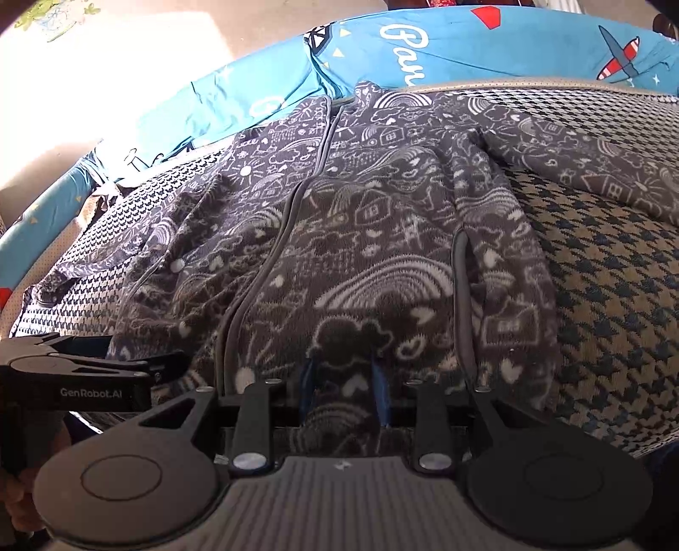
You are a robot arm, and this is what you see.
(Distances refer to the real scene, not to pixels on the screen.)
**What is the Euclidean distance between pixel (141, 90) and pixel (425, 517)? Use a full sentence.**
The distance of pixel (141, 90) from pixel (425, 517) is about 1217 mm.

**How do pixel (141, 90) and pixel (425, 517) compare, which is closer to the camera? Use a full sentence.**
Of pixel (141, 90) and pixel (425, 517), the lower depth value goes to pixel (425, 517).

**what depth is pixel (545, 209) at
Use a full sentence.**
From where the picture was taken, pixel (545, 209) is about 196 mm away.

